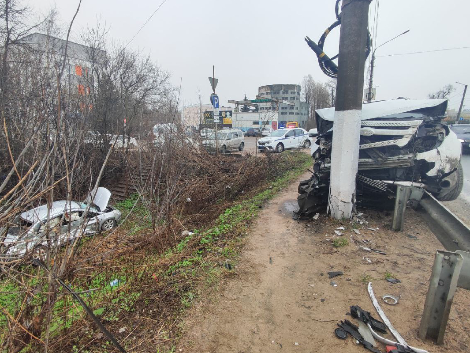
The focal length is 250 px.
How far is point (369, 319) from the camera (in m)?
2.52
